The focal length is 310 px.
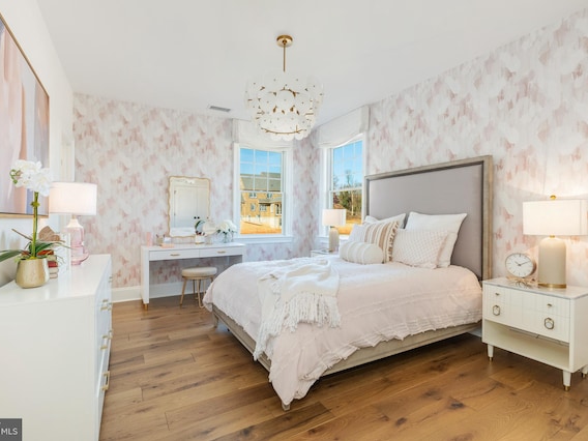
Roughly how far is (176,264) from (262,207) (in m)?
1.62

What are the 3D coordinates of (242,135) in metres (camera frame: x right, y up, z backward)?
(-0.80, 1.31, -4.79)

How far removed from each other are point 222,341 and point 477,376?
2042 millimetres

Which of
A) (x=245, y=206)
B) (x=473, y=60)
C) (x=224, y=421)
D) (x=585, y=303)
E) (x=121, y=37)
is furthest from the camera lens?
(x=245, y=206)

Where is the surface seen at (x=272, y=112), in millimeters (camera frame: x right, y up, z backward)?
(-171, 849, -2452)

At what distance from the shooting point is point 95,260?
2342 millimetres

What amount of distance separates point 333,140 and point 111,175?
3191mm

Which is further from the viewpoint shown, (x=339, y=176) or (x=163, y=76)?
(x=339, y=176)

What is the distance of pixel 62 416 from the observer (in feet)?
4.00

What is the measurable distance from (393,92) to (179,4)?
2.63 m

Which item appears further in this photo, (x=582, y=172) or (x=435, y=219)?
(x=435, y=219)

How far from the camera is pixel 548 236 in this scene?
263 centimetres

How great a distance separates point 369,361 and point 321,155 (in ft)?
12.1

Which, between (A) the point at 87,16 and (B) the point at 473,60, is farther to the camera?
(B) the point at 473,60

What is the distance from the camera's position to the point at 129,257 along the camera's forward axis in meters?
4.14

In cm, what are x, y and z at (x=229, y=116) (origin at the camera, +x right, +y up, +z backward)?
(-98, 155, -464)

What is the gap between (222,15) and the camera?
2.37 meters

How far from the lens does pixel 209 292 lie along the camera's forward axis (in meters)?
3.02

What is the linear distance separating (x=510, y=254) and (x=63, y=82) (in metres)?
4.63

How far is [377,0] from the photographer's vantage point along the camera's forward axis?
2.25 metres

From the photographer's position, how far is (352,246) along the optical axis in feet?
10.8

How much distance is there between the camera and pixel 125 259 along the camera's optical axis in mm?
4111

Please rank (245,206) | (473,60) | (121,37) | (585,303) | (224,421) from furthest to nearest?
(245,206) > (473,60) > (121,37) > (585,303) > (224,421)
